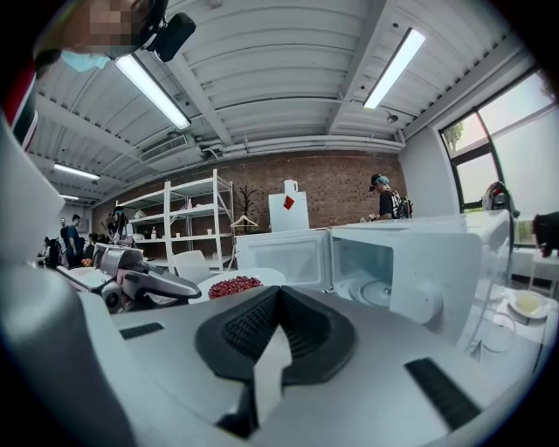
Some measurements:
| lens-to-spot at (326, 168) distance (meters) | 2.22 |
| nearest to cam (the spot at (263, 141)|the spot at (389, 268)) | spot at (389, 268) |
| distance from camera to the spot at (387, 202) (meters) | 1.13 |
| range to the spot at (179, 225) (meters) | 2.19 |
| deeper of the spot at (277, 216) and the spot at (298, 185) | spot at (298, 185) |
